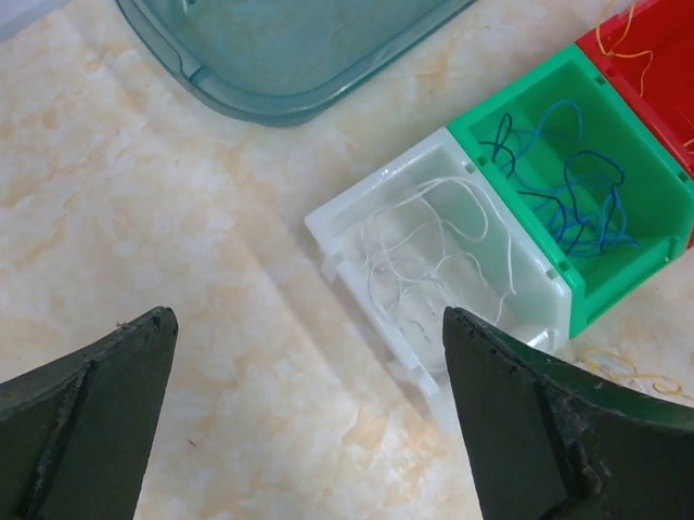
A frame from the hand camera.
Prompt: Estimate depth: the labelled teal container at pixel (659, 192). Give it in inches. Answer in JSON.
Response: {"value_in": 13.2}

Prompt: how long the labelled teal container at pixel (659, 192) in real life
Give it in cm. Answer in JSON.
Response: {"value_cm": 18.1}

